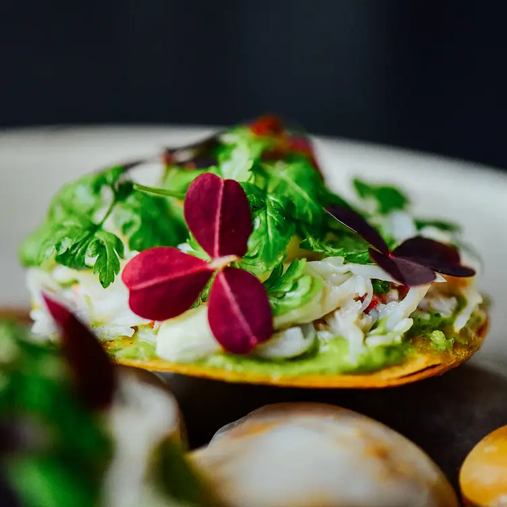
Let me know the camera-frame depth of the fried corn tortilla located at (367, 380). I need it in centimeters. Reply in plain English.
I'd say 13.8 centimetres.
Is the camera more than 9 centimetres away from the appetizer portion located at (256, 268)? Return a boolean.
True
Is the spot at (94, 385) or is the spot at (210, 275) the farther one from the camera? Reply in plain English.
The spot at (210, 275) is more distant.
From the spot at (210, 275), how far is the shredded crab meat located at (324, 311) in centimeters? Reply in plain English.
That's roughly 1.7 centimetres.
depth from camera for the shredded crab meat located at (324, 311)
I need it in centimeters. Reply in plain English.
Its depth is about 14.1 centimetres.
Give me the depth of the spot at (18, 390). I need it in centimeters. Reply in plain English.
It's 10.8 centimetres away.
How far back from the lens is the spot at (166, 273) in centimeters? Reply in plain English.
The spot at (166, 273) sits about 14.1 centimetres away.
